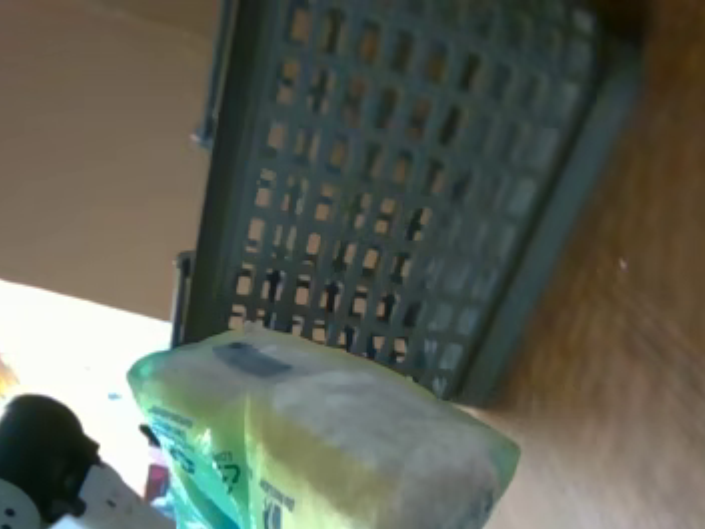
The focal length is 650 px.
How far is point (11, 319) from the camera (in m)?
3.179
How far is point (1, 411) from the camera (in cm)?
44.6
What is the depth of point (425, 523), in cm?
7.2
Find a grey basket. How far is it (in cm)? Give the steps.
Pixel: (423, 117)
Endpoints: (215, 146), (575, 214)
Apparent span = sqrt((575 - 215)^2 + (214 - 146)^2) = 366 px
Real span ≈ 27.6 cm
Distance = focal length * real span / apparent span = 650 * 27.6 / 366 = 49.0 cm
